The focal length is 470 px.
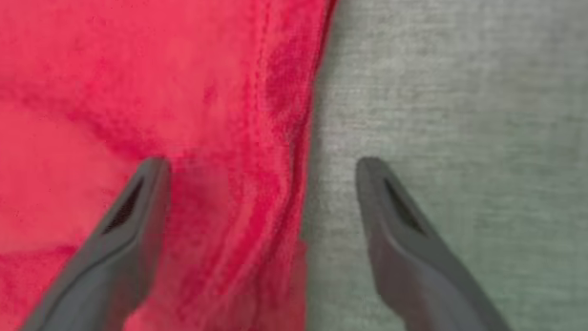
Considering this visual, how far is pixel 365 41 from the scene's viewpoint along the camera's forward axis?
0.366 ft

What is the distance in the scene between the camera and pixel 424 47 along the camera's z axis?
0.358 ft

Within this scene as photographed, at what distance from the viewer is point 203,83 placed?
0.11 meters

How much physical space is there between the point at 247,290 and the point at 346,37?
66mm

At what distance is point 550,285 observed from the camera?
10.7cm

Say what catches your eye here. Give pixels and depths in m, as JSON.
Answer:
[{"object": "hem", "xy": [307, 92], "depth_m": 0.110}]

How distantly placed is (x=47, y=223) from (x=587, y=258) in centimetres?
13.3

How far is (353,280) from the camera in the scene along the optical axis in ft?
0.38

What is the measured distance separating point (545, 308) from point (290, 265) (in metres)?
0.06

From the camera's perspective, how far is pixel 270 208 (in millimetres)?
112

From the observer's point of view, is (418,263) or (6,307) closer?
(418,263)

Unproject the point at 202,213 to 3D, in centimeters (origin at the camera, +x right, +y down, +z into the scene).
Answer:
(-2.3, 1.2, 11.7)

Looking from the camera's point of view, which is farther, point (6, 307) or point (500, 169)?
point (6, 307)

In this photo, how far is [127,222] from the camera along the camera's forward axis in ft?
0.28

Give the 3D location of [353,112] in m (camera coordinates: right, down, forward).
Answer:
(0.014, -0.013, 0.113)

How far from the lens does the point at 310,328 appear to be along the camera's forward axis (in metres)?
0.12

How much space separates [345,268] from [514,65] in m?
0.06

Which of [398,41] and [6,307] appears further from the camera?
[6,307]
